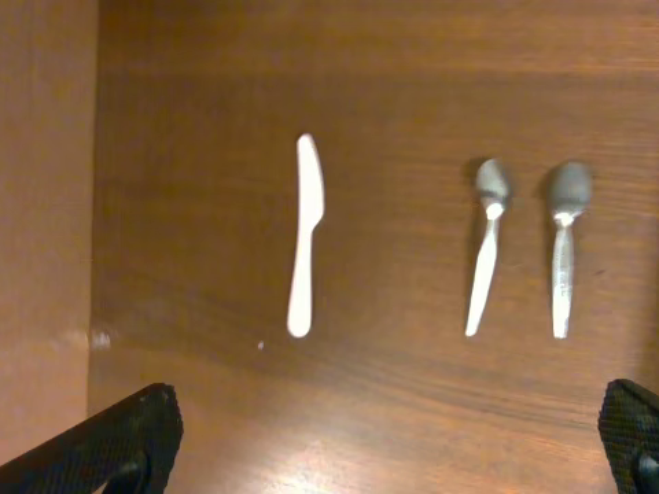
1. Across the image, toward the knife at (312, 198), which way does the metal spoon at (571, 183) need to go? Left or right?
Left.
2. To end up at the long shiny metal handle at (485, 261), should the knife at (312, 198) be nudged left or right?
Right.
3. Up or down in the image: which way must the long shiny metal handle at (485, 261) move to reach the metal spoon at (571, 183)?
Up.
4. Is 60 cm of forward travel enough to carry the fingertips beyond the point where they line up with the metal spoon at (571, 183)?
Yes.
